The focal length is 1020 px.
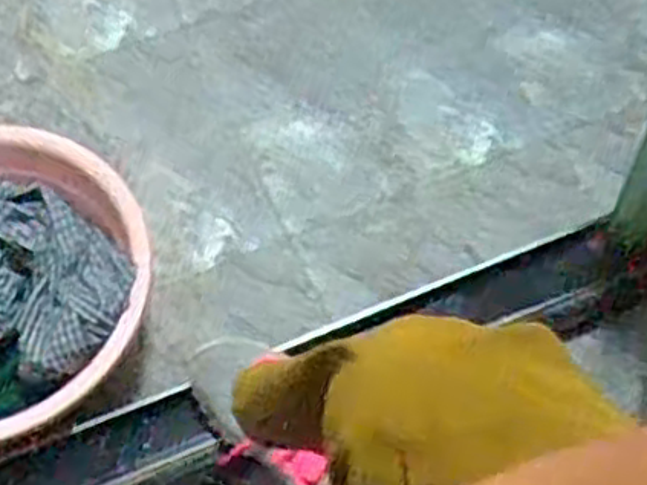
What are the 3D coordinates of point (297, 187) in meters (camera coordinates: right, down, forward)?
(-0.027, -0.057, 1.082)

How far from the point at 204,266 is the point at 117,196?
5.67 inches

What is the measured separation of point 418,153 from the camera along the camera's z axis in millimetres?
1082

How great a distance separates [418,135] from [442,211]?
0.084m

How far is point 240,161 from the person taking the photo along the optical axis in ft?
3.569

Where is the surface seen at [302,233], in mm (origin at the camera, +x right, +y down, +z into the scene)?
(-22, -9, 1062)

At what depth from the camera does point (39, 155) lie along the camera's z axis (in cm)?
92.8

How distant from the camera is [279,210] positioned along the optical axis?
1.069 meters

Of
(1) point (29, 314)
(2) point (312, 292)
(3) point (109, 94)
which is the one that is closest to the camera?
(1) point (29, 314)

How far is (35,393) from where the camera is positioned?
0.879 metres

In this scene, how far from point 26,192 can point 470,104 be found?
0.458m

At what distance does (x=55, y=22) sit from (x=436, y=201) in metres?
0.460

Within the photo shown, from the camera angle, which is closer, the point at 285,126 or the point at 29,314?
the point at 29,314

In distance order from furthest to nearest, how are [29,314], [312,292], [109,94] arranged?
[109,94] > [312,292] > [29,314]

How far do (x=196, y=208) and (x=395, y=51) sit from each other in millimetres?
265

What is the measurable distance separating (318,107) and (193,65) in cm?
14.7

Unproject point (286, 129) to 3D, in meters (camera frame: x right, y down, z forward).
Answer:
(-0.039, -0.121, 1.107)

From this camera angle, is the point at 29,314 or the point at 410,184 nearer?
the point at 29,314

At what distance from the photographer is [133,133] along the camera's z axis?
1133mm

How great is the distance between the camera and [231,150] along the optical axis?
1.119 metres

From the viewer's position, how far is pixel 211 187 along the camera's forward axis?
1072mm

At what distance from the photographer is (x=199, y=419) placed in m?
0.870

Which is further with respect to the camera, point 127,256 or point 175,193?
point 175,193
